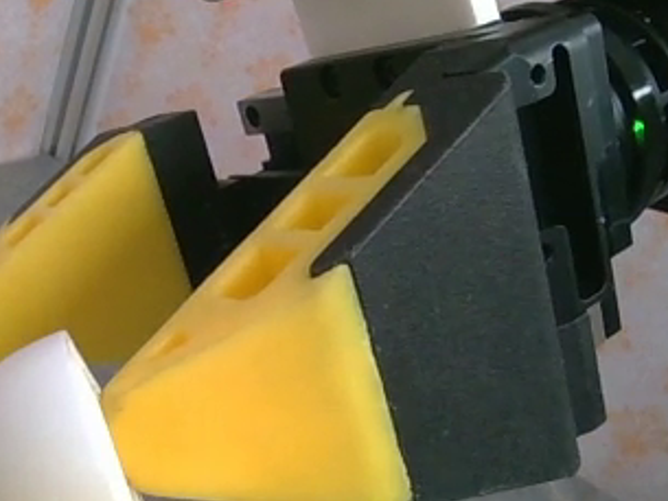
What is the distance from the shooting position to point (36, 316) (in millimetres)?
180

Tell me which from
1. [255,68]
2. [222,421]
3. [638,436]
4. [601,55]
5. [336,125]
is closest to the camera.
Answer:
[222,421]

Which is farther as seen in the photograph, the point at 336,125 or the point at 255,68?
the point at 255,68

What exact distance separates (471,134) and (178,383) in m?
0.049

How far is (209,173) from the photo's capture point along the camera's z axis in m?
0.206

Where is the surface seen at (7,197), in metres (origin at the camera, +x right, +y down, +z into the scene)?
(-0.293, -0.048, 0.750)

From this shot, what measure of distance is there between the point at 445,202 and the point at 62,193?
0.111 metres

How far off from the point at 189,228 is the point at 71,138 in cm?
72.9

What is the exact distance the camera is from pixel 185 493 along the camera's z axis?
11.1cm

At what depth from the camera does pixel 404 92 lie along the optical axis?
13.2 centimetres

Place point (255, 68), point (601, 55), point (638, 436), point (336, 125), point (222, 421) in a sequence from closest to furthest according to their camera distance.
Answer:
point (222, 421), point (601, 55), point (336, 125), point (638, 436), point (255, 68)

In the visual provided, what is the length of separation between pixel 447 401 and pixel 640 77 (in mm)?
109

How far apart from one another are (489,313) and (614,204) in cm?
4.4

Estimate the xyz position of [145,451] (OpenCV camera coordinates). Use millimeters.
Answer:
(-25, 26, 109)

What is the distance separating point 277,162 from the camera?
0.719 feet

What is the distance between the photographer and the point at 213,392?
0.106 metres

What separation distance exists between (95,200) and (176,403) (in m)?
0.092

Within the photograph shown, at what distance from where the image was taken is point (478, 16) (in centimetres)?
16.7

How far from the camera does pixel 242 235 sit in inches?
8.40

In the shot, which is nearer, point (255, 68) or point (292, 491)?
point (292, 491)

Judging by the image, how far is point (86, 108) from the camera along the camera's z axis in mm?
870

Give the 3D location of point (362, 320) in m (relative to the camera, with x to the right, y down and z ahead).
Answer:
(0.003, 0.009, 0.104)
